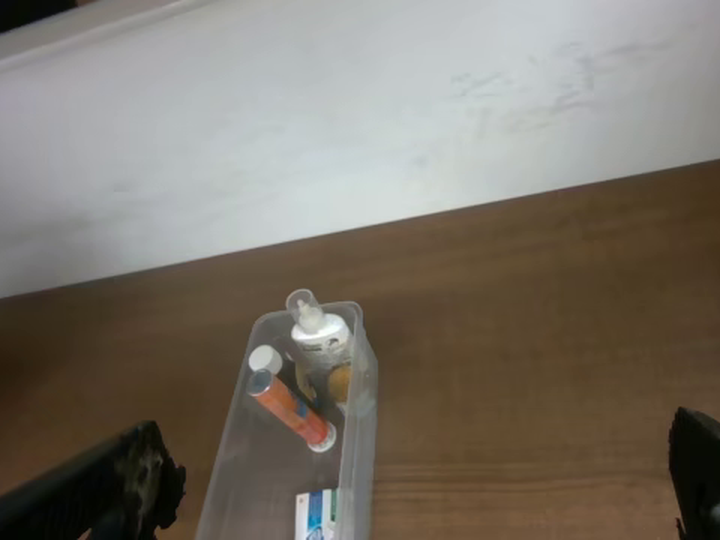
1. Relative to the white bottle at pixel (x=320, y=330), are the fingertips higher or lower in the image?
Lower
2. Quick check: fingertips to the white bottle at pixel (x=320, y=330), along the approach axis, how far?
Around 0.379 m
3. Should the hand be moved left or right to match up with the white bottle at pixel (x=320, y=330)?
Left
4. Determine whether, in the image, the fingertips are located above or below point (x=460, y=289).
Below
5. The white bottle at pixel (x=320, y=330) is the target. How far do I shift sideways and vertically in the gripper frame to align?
0.086 m left; 0.209 m down
